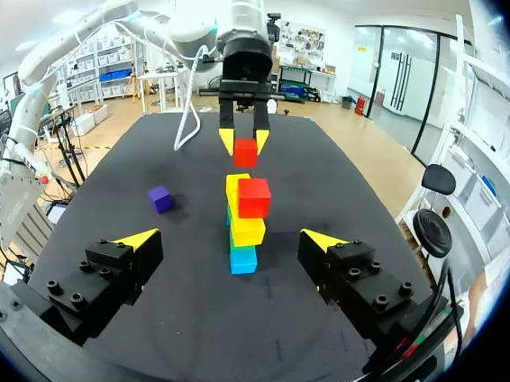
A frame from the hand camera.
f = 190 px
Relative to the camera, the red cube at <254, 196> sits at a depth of 17.8 cm.
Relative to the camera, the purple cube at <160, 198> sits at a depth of 28.6 cm.
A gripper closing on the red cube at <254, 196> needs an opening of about 3.1 cm.
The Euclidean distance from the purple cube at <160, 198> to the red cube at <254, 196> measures 17.8 cm.
